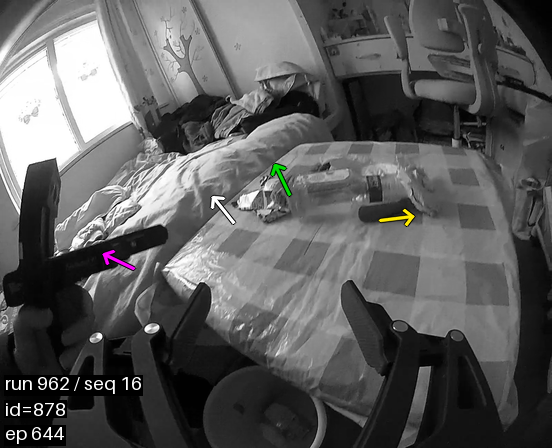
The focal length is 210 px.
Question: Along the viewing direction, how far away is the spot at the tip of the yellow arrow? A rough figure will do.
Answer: 24 centimeters

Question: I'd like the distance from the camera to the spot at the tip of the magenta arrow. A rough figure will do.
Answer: 10 centimeters

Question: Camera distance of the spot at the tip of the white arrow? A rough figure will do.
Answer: 45 centimeters

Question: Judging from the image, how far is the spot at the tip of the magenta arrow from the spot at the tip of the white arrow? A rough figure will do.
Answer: 35 centimeters

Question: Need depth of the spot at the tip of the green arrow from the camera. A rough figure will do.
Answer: 51 centimeters

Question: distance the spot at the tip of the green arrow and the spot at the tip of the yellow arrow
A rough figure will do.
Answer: 36 centimeters

